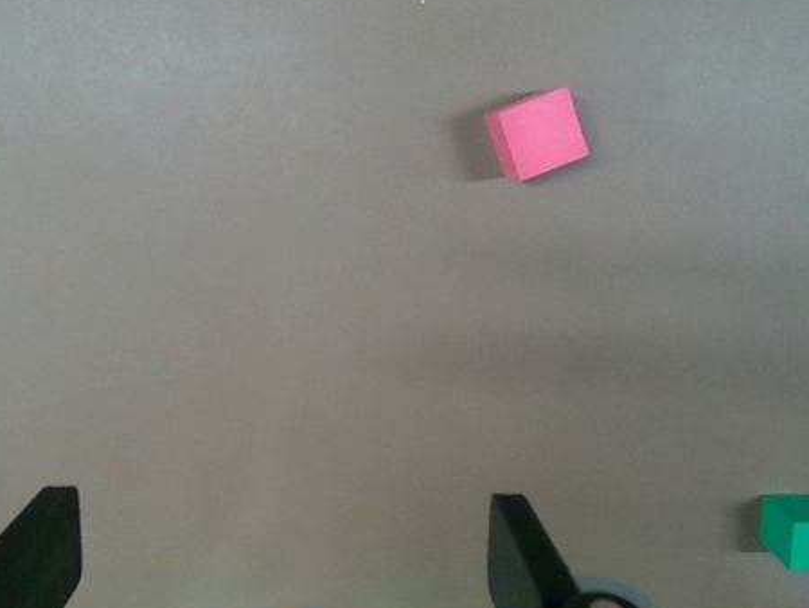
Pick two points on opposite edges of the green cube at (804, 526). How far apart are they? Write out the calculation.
True span ≈ 6.9 cm
Opposite edges: (804, 495), (804, 571)
Span in pixels = 571 - 495 = 76 px
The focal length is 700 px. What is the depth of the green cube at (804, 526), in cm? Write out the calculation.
Depth = focal length * true span / span in pixels = 700 * 6.9 / 76 = 63.6 cm
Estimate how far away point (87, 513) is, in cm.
71.1
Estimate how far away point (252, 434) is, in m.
0.687
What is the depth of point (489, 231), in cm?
64.0
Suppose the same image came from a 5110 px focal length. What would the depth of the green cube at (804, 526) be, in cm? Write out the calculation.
Depth = focal length * true span / span in pixels = 5110 * 6.9 / 76 = 463.9 cm
